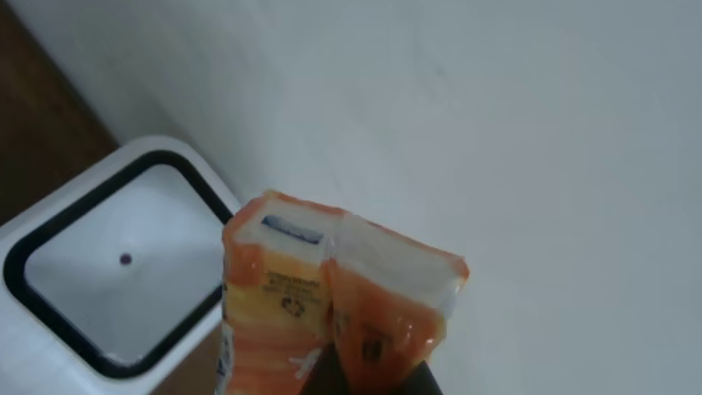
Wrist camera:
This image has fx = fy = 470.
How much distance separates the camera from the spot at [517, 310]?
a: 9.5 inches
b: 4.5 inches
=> a
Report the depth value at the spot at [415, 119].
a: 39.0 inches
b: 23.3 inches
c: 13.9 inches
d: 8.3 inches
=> d
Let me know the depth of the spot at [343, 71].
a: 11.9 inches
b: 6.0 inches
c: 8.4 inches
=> c
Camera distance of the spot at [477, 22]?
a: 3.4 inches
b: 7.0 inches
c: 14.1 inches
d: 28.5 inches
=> b
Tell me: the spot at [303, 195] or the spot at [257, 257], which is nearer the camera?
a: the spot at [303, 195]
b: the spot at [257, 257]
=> b
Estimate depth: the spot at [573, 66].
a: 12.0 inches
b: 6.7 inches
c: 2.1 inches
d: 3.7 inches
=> b
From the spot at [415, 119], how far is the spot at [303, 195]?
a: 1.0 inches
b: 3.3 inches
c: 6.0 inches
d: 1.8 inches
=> b
